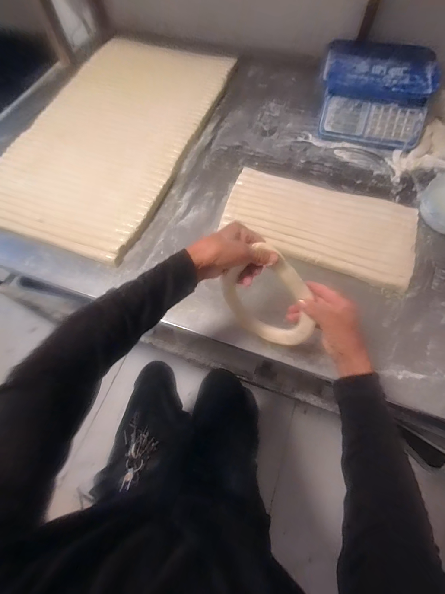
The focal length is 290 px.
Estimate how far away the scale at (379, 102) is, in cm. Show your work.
Endpoints: (321, 76), (440, 76)
Real size ≈ 34.6 cm
Apparent size = 440 − 321 = 119 px
Distance = focal length × real size / apparent size = 290 × 34.6 / 119 = 84.3 cm
